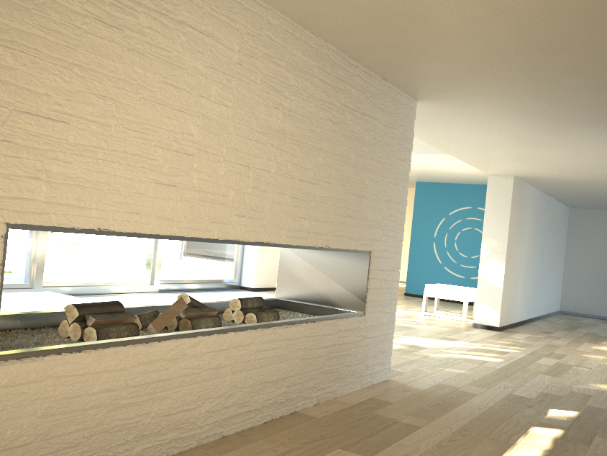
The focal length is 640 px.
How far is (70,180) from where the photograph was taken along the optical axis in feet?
6.61

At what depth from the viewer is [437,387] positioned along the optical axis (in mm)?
4384

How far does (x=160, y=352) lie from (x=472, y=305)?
9.84m

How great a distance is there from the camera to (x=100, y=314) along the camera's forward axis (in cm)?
261

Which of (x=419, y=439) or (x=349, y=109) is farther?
(x=349, y=109)

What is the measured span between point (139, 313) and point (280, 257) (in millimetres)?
1366

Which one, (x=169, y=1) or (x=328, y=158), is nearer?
(x=169, y=1)

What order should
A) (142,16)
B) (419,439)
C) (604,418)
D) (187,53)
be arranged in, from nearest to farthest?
(142,16) < (187,53) < (419,439) < (604,418)

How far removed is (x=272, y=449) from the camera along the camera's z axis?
2.76m

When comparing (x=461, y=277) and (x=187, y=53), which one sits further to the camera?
(x=461, y=277)

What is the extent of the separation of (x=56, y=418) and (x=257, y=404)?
1191mm

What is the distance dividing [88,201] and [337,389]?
7.18 ft

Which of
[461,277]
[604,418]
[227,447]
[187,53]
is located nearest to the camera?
[187,53]

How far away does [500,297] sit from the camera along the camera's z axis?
26.3 feet

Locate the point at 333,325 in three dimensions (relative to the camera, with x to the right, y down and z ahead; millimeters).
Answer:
(171, 563, 3672)

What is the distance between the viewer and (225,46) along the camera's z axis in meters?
2.65

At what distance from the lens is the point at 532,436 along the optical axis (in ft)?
11.2

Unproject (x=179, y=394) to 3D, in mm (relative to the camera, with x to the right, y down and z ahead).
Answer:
(-502, 672, 2561)

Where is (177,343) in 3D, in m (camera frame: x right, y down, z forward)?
(-0.50, 0.46, 2.52)

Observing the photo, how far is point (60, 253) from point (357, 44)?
4.89 meters

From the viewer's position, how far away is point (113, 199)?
218 cm

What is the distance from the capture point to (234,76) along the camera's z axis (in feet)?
8.89

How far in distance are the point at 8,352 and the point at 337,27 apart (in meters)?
2.08
